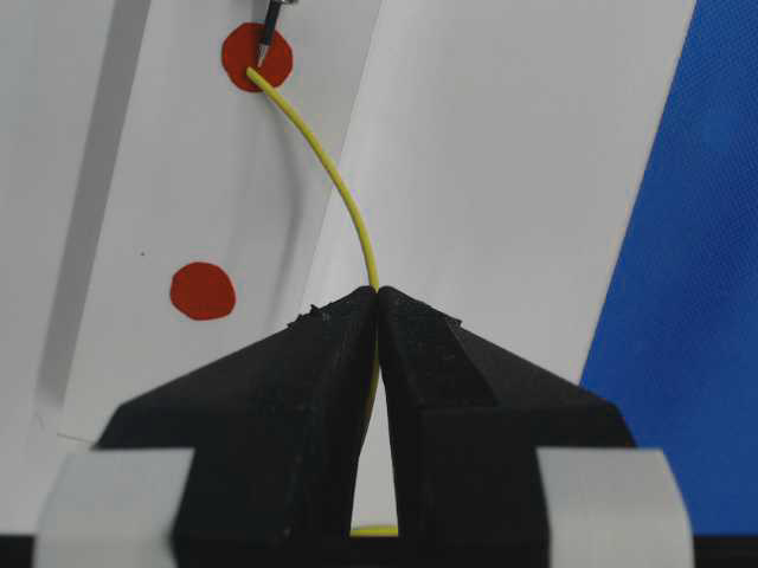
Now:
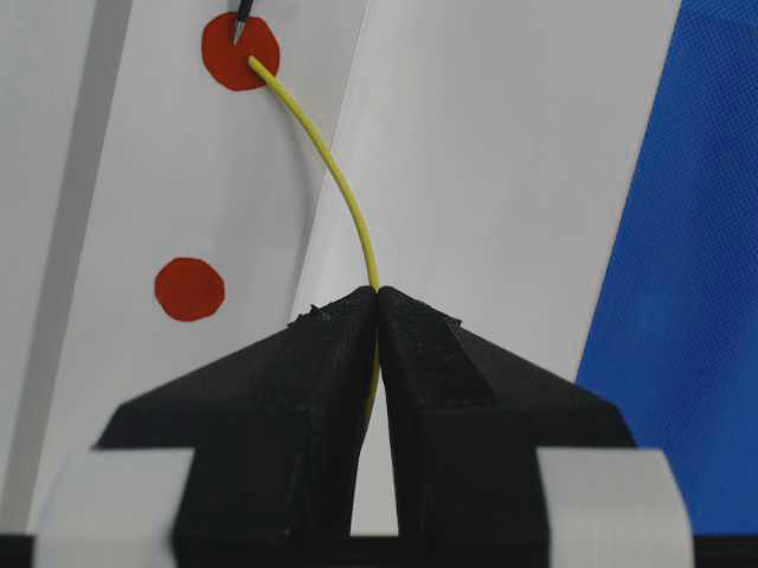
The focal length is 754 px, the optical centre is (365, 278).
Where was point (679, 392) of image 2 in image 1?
[734, 209]
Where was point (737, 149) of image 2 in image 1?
out of view
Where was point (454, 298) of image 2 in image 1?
[514, 97]
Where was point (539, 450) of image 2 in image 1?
on the gripper
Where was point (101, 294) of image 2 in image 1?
[168, 59]
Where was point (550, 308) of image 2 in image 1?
[609, 111]
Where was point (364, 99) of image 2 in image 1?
out of view
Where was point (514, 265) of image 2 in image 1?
[576, 64]
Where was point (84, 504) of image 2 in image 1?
on the gripper
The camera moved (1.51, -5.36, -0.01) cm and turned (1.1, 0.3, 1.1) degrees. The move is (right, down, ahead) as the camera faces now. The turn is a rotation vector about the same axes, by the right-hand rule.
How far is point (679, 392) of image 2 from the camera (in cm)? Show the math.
Match in image 1: (734, 209)
Lens distortion: small
Without the rotation = (734, 209) rotated by (-1.1, -0.3, -1.1) degrees = (727, 217)
Disparity in y = 217 - 392 = -175 px
Pixels from centre = 217 - 278 = -61 px
Depth = (focal length * move down - pixels from centre * move ahead) / disparity = (754 * (-5.36) - (-61) * (-0.01)) / (-175) = (-4041.44 - 0.61) / (-175) = -4042.05 / (-175) = 23.1 cm
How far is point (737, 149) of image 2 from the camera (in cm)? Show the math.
Match in image 1: out of view, so can't triangulate
Depth by eye: about 21.5 cm
